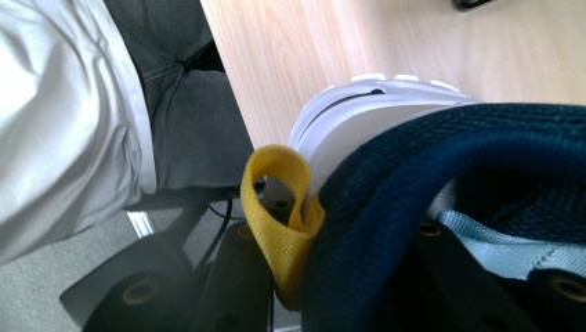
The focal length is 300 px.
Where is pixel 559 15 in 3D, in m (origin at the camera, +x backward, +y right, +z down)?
(-0.274, 0.244, -0.137)

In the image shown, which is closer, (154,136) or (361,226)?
(361,226)

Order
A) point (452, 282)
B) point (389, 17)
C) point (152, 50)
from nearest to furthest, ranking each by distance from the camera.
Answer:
point (452, 282) < point (389, 17) < point (152, 50)

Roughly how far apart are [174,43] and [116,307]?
49.4 cm

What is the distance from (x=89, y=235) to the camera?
1286mm

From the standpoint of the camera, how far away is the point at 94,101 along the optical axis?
38.2 cm

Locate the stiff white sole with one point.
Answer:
(360, 112)

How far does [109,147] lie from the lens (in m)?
0.422

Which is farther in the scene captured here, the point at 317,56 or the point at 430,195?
the point at 317,56

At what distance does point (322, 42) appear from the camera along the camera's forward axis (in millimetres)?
323

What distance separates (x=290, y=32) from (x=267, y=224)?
30.1 centimetres

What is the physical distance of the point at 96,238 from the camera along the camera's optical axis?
1.281 metres

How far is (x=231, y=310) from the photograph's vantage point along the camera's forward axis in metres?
0.055

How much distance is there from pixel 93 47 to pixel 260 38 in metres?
0.232

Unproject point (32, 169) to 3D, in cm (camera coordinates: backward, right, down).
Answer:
(-33.6, -29.3, 0.4)

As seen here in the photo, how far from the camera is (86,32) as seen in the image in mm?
393

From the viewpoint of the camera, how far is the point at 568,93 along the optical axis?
28.6 cm

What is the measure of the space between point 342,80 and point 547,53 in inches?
7.62
